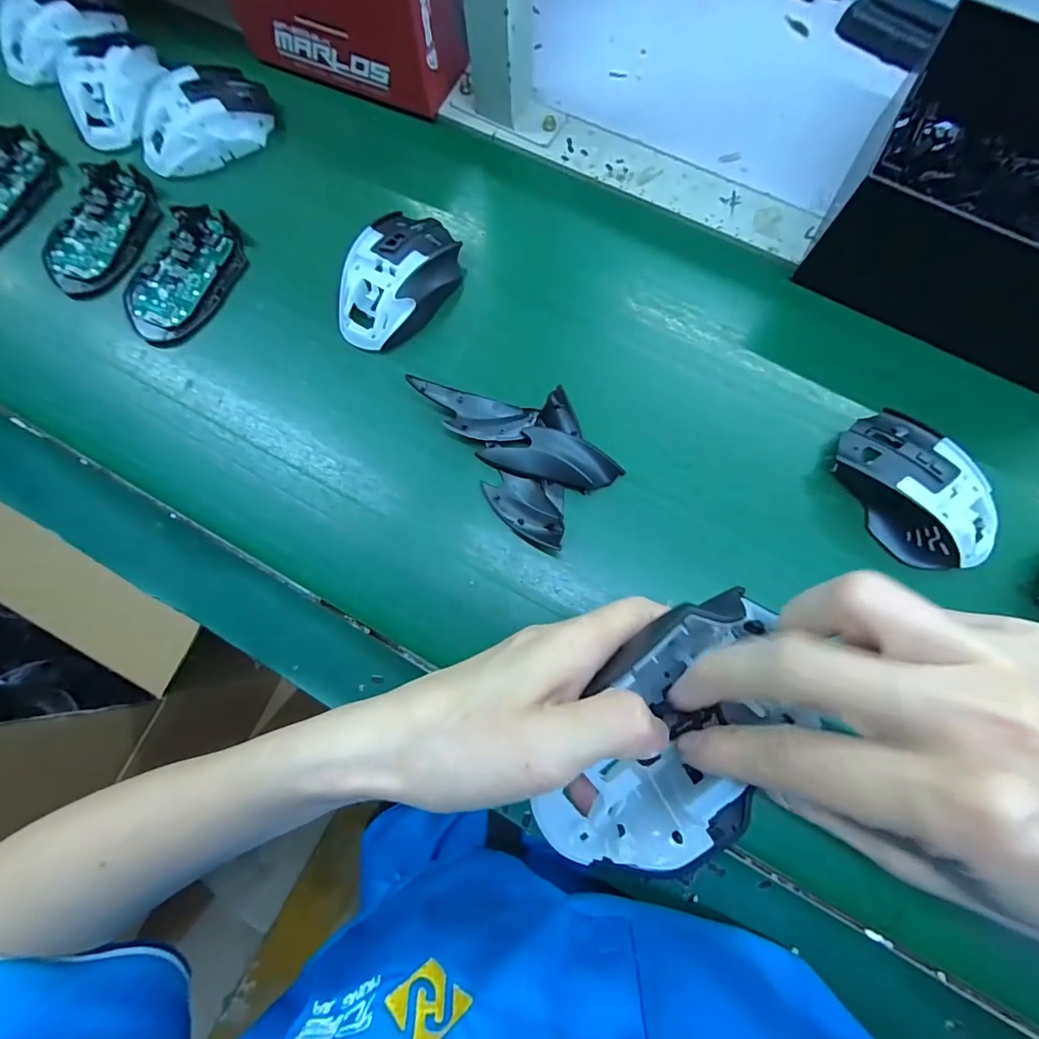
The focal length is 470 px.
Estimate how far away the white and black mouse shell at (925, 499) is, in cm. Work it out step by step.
Edges: (836, 478), (986, 478)
Real span ~ 10.0 cm
Span in the image = 986 - 836 = 150 px
Distance from the camera = focal length * real span / span in the image = 470 * 10.0 / 150 = 31.3 cm
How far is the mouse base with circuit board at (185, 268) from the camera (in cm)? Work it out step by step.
Edges: (224, 212), (146, 343)
Real span ~ 11.9 cm
Span in the image = sqrt((224 - 146)**2 + (343 - 212)**2) = 152 px
Distance from the camera = focal length * real span / span in the image = 470 * 11.9 / 152 = 36.8 cm
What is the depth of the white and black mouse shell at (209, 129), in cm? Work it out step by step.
Edges: (142, 122), (277, 122)
Real span ~ 11.4 cm
Span in the image = 277 - 142 = 135 px
Distance from the camera = focal length * real span / span in the image = 470 * 11.4 / 135 = 39.7 cm
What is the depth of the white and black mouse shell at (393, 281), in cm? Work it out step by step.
Edges: (399, 211), (398, 346)
Real span ~ 10.3 cm
Span in the image = sqrt((399 - 398)**2 + (346 - 211)**2) = 135 px
Distance from the camera = focal length * real span / span in the image = 470 * 10.3 / 135 = 35.9 cm
